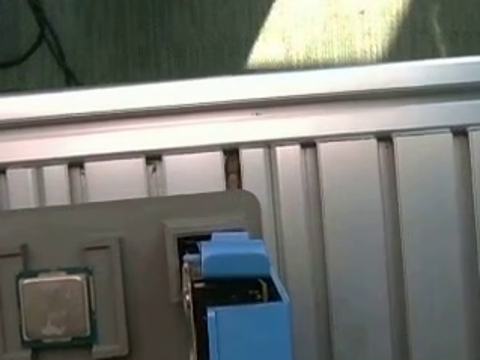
Operator: In terms of width, is the processor chip at [54, 297] smaller than 20 mm? True or false?
Robot: false
Operator: To be centred horizontally in the shot, must the processor chip at [54, 297] move to the right or to the left?
Robot: right
